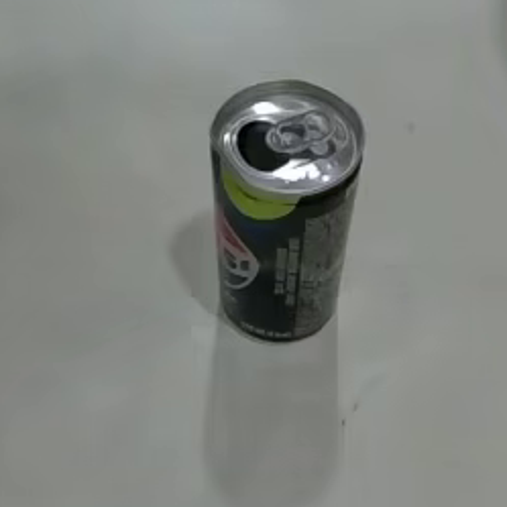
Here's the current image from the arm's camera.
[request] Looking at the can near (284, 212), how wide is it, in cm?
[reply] About 4.8 cm
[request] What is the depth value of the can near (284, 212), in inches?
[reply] About 10.4 in
